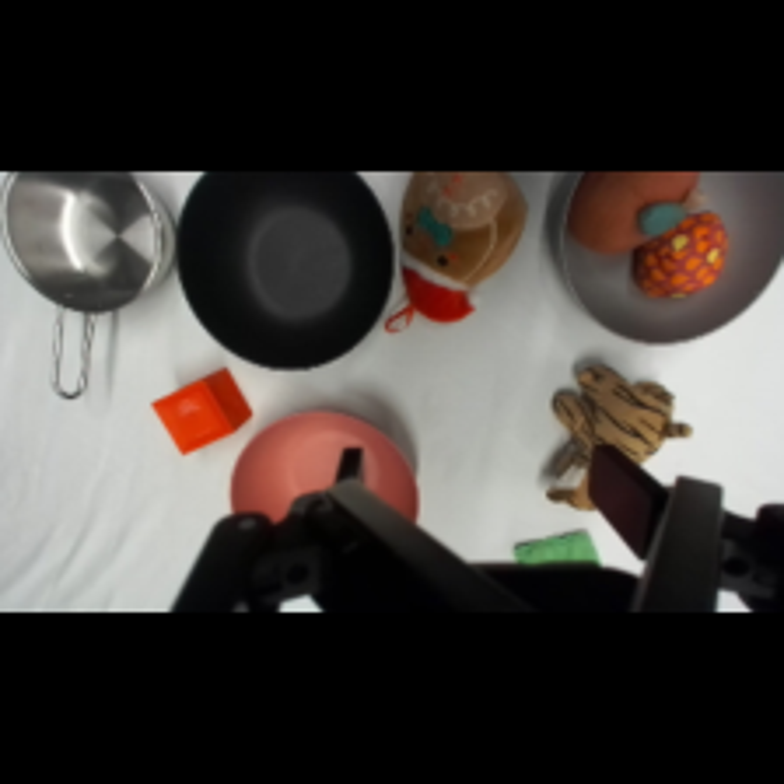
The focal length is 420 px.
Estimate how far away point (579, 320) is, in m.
0.404
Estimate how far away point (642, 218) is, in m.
0.308
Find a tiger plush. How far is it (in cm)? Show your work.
Pixel: (617, 421)
Edges: (546, 470), (656, 384)
Size in pixels = √((656 − 546)² + (470 − 384)²) = 140 px
Actual size ≈ 13.2 cm
Depth = focal length × actual size ÷ size in pixels = 420 × 13.2 ÷ 140 = 39.6 cm
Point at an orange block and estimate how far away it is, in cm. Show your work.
Pixel: (201, 407)
Edges: (190, 383), (218, 439)
Size in pixels = √((218 − 190)² + (439 − 383)²) = 63 px
Actual size ≈ 5.7 cm
Depth = focal length × actual size ÷ size in pixels = 420 × 5.7 ÷ 63 = 38.0 cm
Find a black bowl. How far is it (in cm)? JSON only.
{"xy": [285, 264], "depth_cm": 39.6}
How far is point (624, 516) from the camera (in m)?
0.126
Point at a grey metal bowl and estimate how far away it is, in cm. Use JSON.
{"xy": [603, 306], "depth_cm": 38.2}
